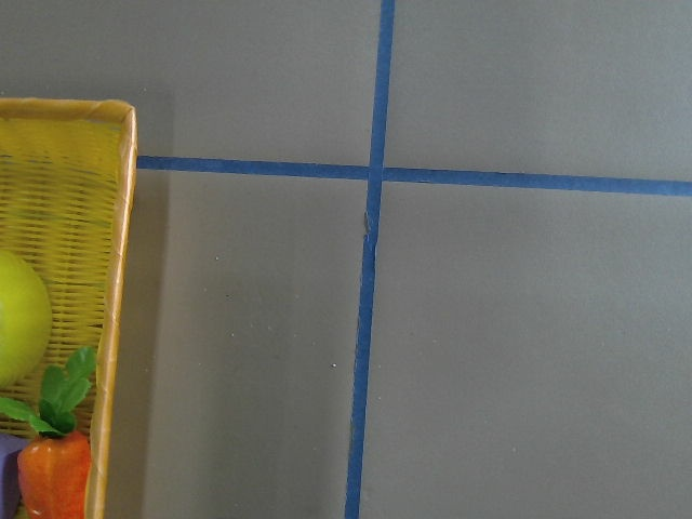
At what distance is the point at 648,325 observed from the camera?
1.134 ft

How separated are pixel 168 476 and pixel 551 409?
0.912ft

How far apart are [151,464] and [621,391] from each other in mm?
337

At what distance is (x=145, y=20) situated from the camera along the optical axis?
38.6cm

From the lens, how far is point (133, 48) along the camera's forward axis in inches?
15.17

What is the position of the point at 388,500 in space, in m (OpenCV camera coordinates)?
(0.029, 0.171, 0.352)

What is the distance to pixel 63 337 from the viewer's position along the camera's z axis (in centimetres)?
36.9

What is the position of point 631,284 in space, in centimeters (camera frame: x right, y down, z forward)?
(19.8, 1.9, 34.8)

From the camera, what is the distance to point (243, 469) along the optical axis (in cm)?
36.0

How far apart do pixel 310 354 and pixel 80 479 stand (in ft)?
0.568

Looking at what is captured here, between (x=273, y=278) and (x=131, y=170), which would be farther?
(x=273, y=278)

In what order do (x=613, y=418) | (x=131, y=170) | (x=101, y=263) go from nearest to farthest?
(x=131, y=170), (x=613, y=418), (x=101, y=263)

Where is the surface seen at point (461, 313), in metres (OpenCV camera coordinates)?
(0.081, 0.039, 0.355)

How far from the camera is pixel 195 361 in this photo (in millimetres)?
367

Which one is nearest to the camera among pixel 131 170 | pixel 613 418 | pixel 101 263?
pixel 131 170

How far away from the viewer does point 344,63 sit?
1.222 ft

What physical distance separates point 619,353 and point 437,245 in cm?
14.5

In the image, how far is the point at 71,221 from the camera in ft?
1.221

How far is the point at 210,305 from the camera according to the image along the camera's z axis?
1.207ft

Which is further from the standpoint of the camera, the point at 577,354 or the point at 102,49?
the point at 102,49

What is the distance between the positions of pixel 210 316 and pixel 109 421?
0.311 ft

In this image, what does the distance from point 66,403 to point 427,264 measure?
0.266m

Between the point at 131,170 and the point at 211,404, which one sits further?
the point at 211,404
